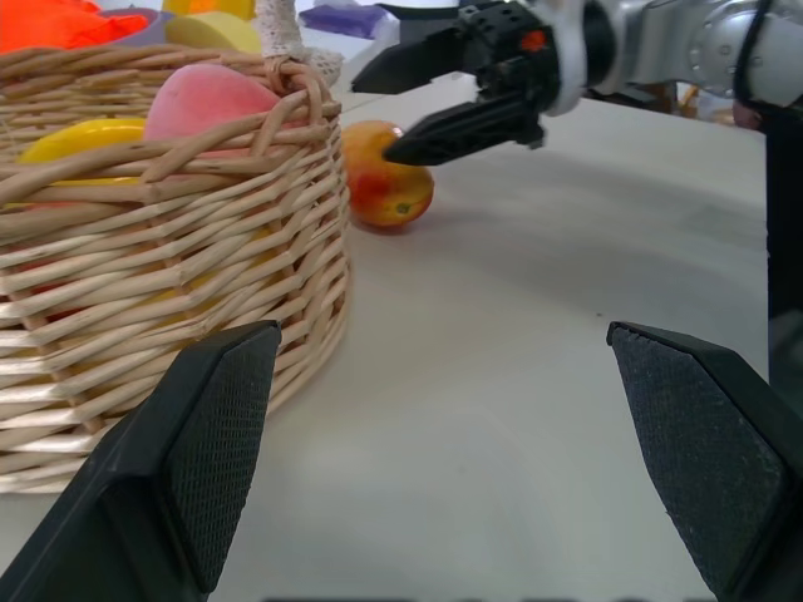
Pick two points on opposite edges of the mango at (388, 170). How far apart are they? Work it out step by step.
True size ≈ 6.6 cm
Edge pixels: (381, 121), (397, 230)
Size in the image = √((397 - 381)² + (230 - 121)²) = 110 px
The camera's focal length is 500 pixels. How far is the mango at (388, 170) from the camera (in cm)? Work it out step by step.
Depth = focal length × true size / size in the image = 500 × 6.6 / 110 = 30.0 cm
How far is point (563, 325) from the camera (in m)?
0.253
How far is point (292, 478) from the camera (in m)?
0.176
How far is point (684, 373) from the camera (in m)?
0.078
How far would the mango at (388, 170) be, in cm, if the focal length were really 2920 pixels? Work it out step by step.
Depth = focal length × true size / size in the image = 2920 × 6.6 / 110 = 175.2 cm
